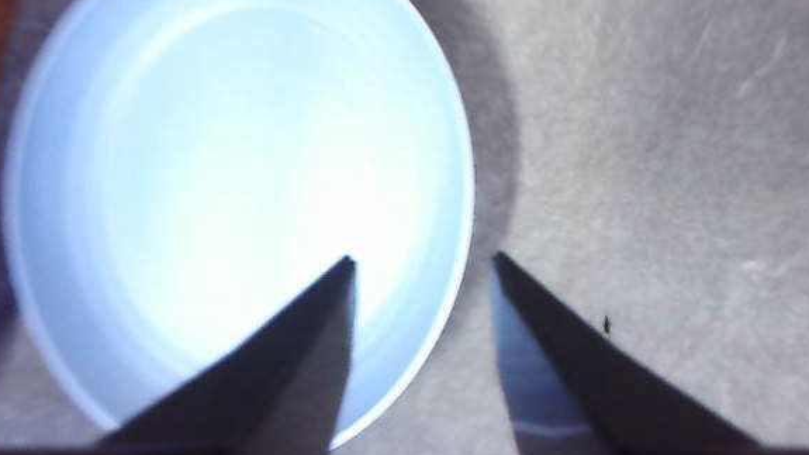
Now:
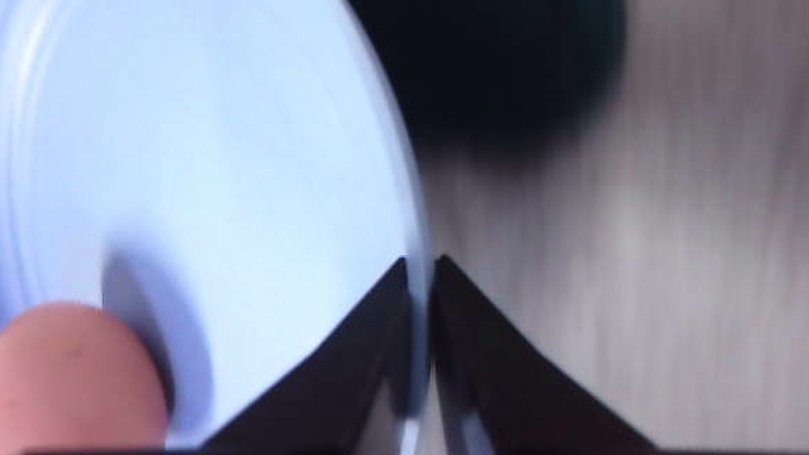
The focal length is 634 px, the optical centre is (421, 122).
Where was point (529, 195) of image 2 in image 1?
out of view
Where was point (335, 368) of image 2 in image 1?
on the gripper
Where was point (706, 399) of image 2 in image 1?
[673, 60]
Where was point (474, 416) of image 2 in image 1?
on the gripper
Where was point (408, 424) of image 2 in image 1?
on the gripper
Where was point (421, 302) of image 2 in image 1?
on the gripper
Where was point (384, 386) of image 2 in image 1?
on the gripper
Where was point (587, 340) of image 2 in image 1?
[594, 27]
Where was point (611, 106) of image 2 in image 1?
out of view
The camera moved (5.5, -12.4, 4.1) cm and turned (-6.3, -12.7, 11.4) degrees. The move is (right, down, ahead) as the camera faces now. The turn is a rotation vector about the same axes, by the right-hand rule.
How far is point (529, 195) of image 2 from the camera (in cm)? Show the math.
In image 1: out of view, so can't triangulate
Depth by eye ≈ 16.0 cm
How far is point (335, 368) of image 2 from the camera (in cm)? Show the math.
In image 1: it moves with the camera, so can't triangulate
Depth by eye ≈ 8.1 cm
